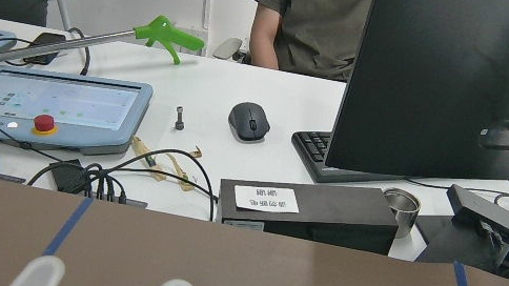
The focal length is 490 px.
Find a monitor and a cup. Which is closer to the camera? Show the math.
Monitor: pixel (477, 53), depth ≈ 50.6 cm
Cup: pixel (405, 205), depth ≈ 71.0 cm
Depths: 50.6 < 71.0
Closer: monitor
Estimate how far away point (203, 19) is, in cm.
236.8
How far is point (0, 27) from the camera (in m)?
1.129
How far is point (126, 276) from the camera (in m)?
0.443
